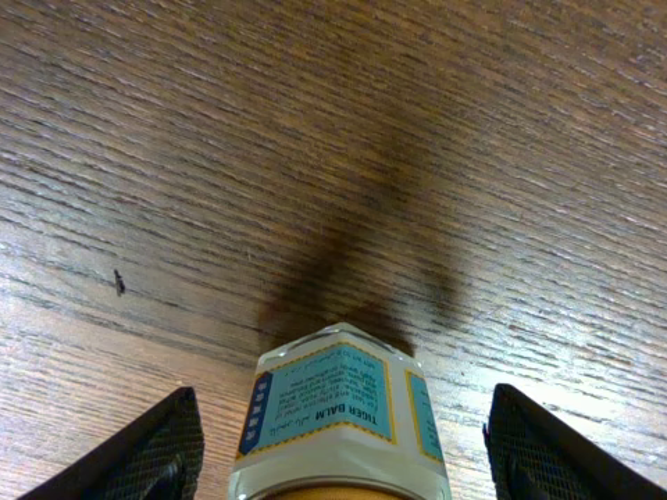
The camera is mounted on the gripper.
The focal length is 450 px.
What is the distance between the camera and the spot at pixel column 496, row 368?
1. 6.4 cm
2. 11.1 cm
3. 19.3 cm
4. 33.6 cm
2.
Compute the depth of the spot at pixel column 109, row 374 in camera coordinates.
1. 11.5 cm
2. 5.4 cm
1.
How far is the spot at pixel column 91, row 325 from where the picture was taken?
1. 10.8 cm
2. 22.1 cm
1.
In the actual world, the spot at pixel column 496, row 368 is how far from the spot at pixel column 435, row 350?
1.7 cm
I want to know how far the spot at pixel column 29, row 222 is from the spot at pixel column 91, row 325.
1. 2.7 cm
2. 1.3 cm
1.
